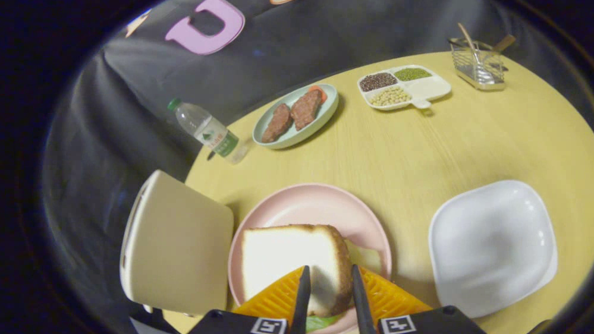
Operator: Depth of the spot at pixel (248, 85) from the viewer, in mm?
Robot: 685mm
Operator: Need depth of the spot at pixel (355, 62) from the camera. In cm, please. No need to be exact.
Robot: 56cm
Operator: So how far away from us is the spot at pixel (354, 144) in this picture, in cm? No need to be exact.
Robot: 30cm
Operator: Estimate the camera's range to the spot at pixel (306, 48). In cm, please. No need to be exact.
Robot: 55cm
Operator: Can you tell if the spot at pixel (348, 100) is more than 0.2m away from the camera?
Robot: yes
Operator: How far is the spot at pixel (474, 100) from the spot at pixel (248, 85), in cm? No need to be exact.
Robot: 71cm
